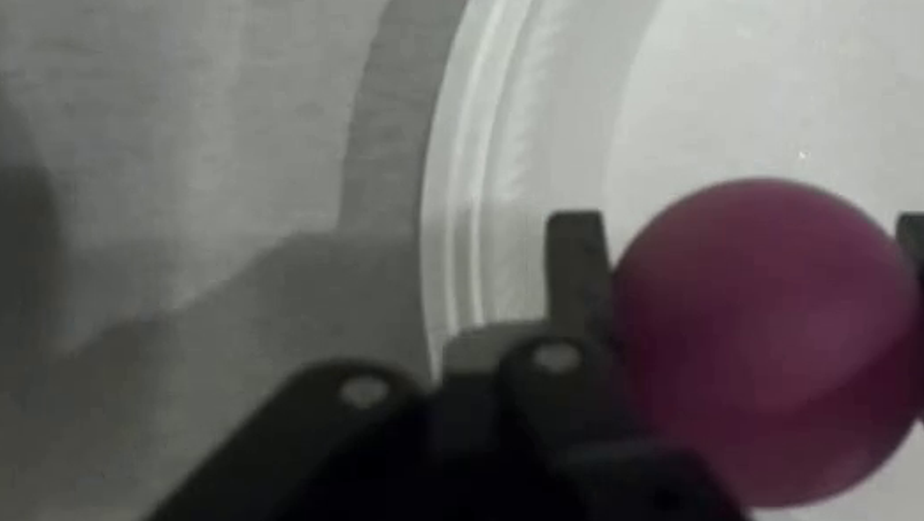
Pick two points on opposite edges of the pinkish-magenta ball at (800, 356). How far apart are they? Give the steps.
Physical span: about 3.7 cm
Endpoints: (645, 226), (901, 442)
Span in the image = sqrt((901 - 645)^2 + (442 - 226)^2) = 335 px
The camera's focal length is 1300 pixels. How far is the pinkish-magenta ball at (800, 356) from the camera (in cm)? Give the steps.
Depth = focal length * physical span / span in the image = 1300 * 3.7 / 335 = 14.4 cm
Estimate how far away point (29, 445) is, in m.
0.219
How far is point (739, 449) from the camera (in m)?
0.143
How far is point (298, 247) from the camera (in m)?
0.223
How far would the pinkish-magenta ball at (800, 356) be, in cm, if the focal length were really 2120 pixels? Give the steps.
Depth = focal length * physical span / span in the image = 2120 * 3.7 / 335 = 23.4 cm
